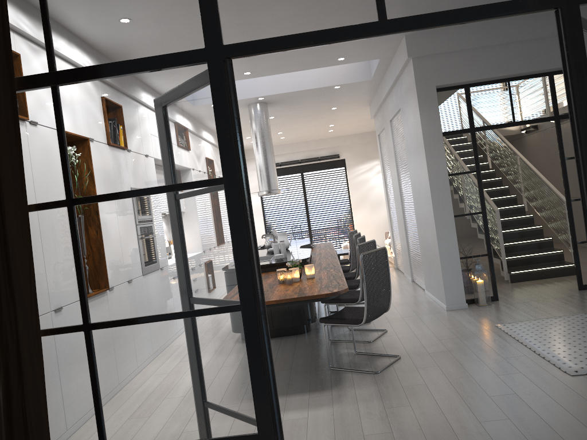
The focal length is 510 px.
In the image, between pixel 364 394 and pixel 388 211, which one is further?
pixel 388 211

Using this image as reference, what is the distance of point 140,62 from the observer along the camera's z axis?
2.05 meters

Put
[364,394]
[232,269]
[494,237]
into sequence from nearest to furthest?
[232,269] → [364,394] → [494,237]

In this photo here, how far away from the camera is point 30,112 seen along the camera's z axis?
6.84ft

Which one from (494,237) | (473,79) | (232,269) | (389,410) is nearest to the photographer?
(232,269)

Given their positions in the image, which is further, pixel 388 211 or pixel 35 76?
pixel 388 211

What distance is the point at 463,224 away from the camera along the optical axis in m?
6.29

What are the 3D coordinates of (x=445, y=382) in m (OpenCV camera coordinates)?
(1.15, 1.34, 3.86)

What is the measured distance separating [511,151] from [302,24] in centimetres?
791

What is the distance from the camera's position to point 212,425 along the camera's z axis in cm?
205

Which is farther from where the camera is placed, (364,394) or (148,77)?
(364,394)

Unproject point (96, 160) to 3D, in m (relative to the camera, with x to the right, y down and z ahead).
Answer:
(-0.80, -0.19, 2.07)

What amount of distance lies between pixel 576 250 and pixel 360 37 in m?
5.42

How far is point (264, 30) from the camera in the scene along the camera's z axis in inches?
80.0

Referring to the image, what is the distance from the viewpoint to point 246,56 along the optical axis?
2037 mm

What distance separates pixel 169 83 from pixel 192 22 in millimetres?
263

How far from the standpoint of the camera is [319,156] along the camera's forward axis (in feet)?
47.7

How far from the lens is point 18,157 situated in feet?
5.58

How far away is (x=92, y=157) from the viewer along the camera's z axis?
207cm

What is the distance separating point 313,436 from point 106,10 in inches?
107

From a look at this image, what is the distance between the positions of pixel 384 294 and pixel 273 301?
1.15 metres

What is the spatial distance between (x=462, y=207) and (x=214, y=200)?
4886 millimetres

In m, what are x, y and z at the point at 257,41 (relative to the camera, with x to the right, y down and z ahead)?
(-0.14, -0.66, 2.02)
